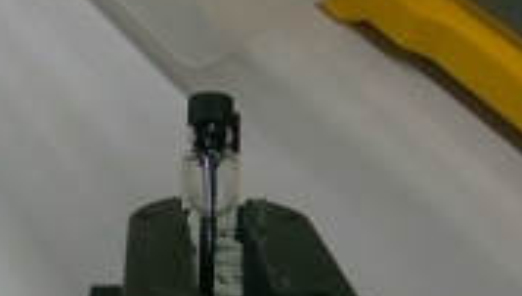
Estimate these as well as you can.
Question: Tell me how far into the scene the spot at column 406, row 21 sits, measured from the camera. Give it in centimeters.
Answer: 21.2 cm

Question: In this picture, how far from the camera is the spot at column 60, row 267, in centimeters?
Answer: 15.7 cm

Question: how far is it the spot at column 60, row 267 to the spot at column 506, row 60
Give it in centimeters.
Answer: 13.9 cm

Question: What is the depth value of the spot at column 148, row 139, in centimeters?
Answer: 18.8 cm

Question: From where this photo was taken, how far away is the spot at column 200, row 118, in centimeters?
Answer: 9.0 cm

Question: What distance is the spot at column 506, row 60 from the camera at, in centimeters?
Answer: 20.0 cm

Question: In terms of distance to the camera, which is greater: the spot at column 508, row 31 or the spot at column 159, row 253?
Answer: the spot at column 508, row 31

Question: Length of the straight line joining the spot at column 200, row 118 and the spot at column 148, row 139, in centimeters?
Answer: 10.1 cm

